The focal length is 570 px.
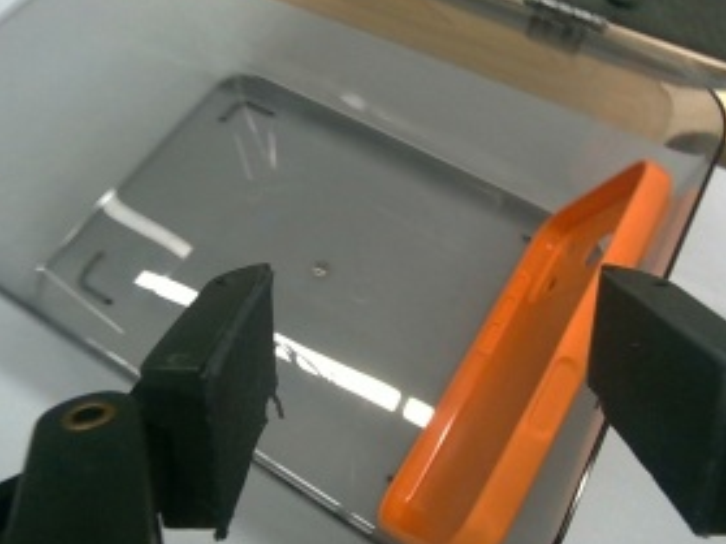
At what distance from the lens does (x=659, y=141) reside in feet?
0.94

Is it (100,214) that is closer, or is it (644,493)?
(644,493)

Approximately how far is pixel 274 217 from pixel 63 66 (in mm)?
104

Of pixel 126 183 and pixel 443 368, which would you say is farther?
pixel 126 183

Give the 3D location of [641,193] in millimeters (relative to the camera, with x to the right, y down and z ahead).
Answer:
(93, -26, 185)

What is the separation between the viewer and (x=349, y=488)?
0.22m

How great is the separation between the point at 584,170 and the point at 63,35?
0.776 feet

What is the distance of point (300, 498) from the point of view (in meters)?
0.22

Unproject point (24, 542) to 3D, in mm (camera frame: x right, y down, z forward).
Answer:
(-30, 24, 51)

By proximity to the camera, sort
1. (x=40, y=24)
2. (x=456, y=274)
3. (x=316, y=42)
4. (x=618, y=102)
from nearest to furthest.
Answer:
1. (x=40, y=24)
2. (x=456, y=274)
3. (x=618, y=102)
4. (x=316, y=42)

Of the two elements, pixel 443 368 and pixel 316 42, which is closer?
pixel 443 368

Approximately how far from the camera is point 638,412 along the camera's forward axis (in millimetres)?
86

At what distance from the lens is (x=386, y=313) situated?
0.812 ft

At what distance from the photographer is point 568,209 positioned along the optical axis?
0.24 metres

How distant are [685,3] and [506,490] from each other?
1462mm

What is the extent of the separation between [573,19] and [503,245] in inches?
4.05

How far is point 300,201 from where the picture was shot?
275 millimetres

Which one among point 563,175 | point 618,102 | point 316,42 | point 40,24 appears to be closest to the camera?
point 40,24

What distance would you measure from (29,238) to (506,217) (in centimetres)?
22.5

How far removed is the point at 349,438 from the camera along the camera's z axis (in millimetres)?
224

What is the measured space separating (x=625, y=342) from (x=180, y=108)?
0.27 m

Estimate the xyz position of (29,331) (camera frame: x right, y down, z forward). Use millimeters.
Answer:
(-146, 26, 250)

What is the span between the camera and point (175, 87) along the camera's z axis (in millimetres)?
309
